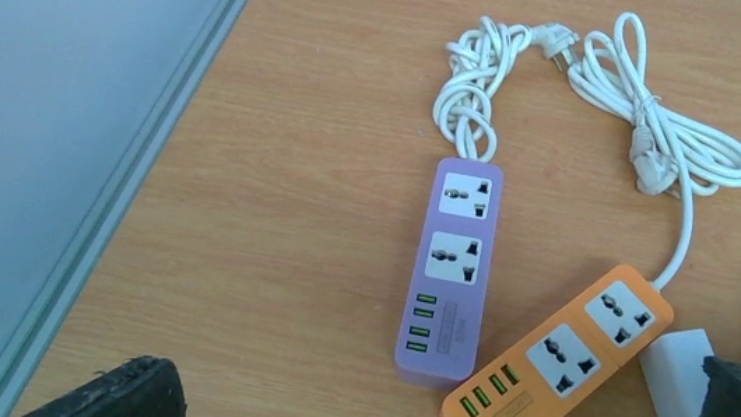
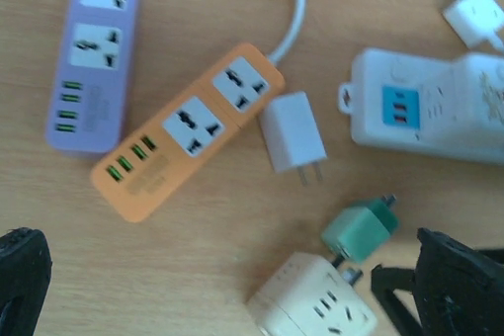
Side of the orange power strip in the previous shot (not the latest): right.
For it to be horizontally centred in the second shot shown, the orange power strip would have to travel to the right.
